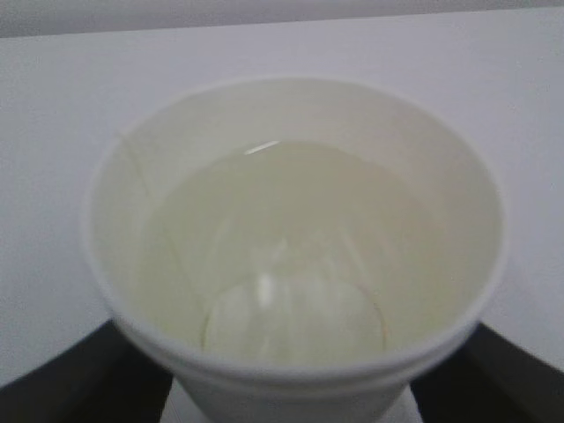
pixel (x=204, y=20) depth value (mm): 360
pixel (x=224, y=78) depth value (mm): 272
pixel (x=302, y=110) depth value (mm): 104
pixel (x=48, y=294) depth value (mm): 157
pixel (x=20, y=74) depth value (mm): 281
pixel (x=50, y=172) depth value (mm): 208
